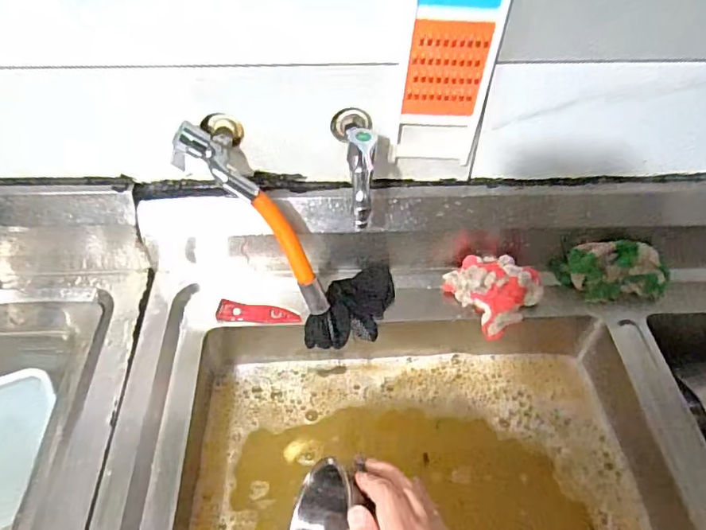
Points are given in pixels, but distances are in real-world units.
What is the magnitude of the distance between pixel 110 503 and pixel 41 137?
1.398 ft

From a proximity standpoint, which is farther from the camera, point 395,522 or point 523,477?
point 523,477

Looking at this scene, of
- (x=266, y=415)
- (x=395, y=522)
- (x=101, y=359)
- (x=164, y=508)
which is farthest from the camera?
(x=266, y=415)

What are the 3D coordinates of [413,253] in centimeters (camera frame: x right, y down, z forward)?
(8.2, -1.6, 73.4)

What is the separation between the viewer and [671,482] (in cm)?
56.1

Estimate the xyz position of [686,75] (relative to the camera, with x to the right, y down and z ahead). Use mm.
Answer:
(391, -223, 634)

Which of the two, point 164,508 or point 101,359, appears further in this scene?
point 101,359

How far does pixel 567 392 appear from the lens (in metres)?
0.732

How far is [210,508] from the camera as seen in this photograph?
24.05 inches

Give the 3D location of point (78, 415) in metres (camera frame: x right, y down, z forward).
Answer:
(-0.298, 0.163, 0.587)

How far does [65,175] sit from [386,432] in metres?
0.511

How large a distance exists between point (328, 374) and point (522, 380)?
10.48 inches

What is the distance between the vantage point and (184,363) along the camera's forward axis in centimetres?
63.3

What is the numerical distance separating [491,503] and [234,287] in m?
0.410

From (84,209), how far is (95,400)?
0.231m

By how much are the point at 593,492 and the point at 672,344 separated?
1.002 feet

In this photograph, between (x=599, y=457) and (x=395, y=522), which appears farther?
(x=599, y=457)

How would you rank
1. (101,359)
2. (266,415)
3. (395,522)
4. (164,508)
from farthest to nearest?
1. (266,415)
2. (101,359)
3. (164,508)
4. (395,522)

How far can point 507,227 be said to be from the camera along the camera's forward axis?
0.713m

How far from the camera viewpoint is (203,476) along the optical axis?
63.5cm

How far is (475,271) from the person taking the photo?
2.208 ft

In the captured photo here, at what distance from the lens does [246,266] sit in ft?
2.409

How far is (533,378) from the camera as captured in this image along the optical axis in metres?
0.745
